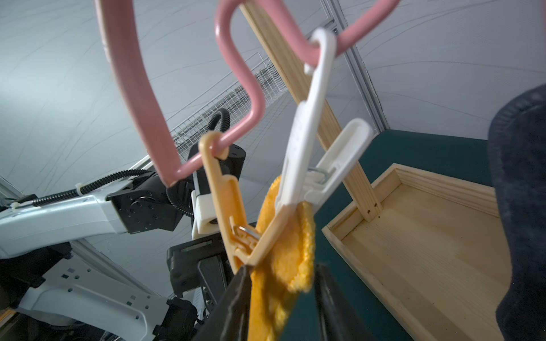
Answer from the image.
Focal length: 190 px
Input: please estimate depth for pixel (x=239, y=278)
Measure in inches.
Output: 3.4 inches.
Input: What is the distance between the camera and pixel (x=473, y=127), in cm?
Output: 45.9 centimetres.
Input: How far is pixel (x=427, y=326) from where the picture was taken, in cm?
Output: 26.3 centimetres.
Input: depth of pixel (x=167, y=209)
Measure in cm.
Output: 24.3 centimetres.
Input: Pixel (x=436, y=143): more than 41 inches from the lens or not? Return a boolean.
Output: False
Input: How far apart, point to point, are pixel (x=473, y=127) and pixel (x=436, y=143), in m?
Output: 0.080 metres.
